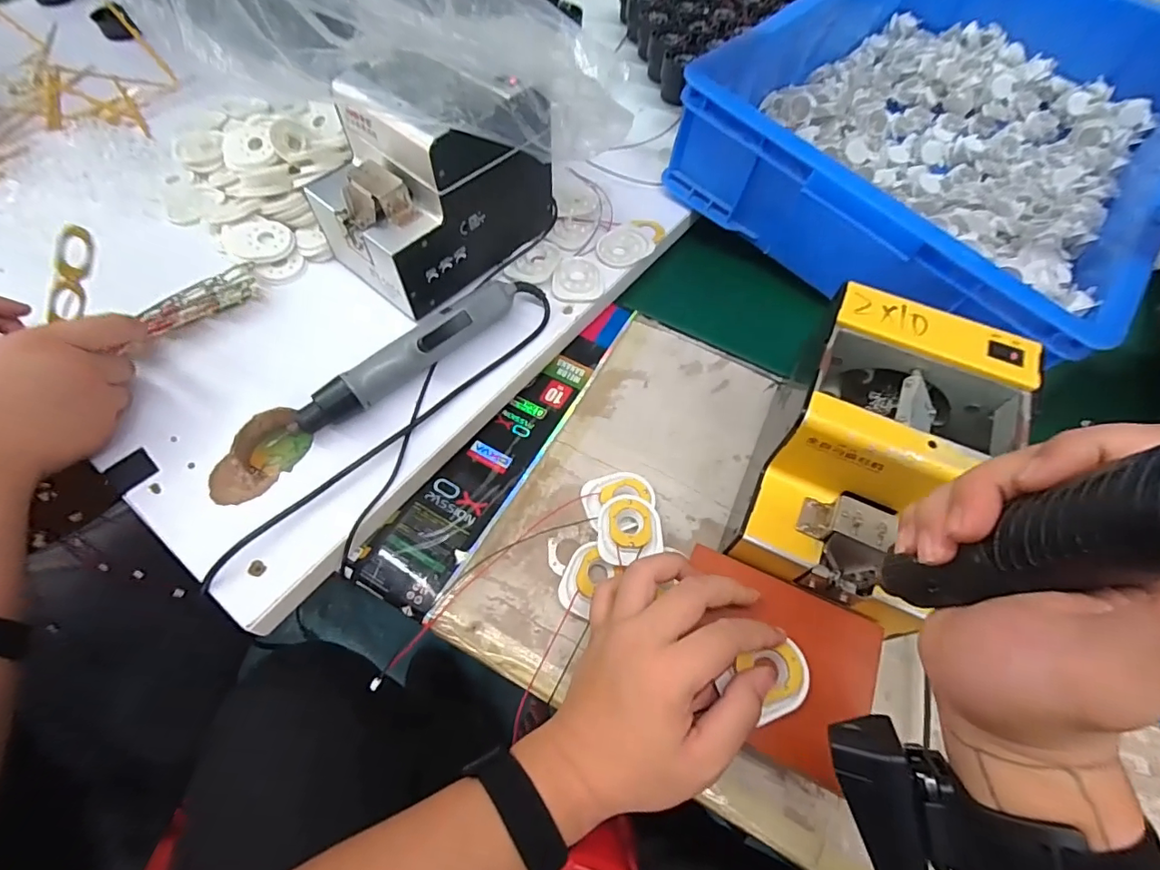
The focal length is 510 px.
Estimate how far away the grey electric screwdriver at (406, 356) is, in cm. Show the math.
Opposite edges: (299, 427), (515, 285)
Physical size across the line of sight ≈ 21.8 cm
Size in pixels = √((515 - 299)² + (427 - 285)²) = 258 px
Depth = focal length · physical size / size in pixels = 510 · 21.8 / 258 = 43.1 cm
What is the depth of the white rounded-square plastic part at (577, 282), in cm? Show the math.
Opposite edges: (551, 280), (603, 280)
Physical size across the line of sight ≈ 5.1 cm
Size in pixels = 603 - 551 = 52 px
Depth = focal length · physical size / size in pixels = 510 · 5.1 / 52 = 50.0 cm
